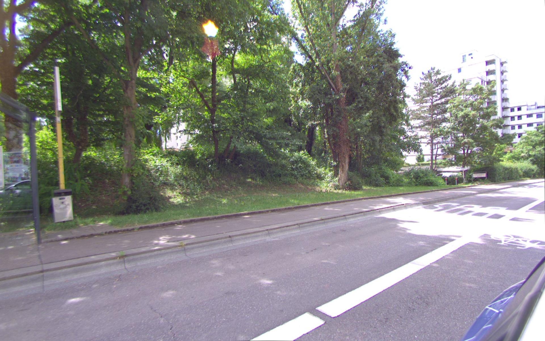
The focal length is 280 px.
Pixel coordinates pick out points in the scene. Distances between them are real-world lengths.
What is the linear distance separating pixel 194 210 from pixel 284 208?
2.90 m

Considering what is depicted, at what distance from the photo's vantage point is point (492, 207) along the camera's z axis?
10.6 metres

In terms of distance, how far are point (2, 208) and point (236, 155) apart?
38.3 feet

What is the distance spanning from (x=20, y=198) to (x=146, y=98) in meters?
5.26

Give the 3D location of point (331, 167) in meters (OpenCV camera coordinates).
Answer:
(4.50, 0.03, 20.13)

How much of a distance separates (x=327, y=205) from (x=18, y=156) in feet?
40.3

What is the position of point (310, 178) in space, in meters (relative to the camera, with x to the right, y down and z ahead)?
(2.63, 0.66, 17.68)

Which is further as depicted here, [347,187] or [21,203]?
[347,187]

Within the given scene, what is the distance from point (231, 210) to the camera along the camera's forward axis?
27.5 ft

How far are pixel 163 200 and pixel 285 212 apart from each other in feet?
14.6

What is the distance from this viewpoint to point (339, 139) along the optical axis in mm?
16605

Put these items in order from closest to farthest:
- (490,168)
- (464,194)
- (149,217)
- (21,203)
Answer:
(149,217)
(21,203)
(464,194)
(490,168)

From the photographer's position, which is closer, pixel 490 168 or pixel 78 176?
pixel 78 176

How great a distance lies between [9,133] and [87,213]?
18682 millimetres

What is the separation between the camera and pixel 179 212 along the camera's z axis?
26.6 feet

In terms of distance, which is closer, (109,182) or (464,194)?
(109,182)

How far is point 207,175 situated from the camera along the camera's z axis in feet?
48.0

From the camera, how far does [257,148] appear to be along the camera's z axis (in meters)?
20.3

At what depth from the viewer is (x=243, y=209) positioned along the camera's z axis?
341 inches

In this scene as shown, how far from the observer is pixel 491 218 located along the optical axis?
8.31m

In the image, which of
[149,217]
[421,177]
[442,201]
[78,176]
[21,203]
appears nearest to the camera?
[149,217]

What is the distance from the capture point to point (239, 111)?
49.6ft

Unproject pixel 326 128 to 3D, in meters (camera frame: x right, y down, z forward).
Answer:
(3.34, -2.16, 16.48)
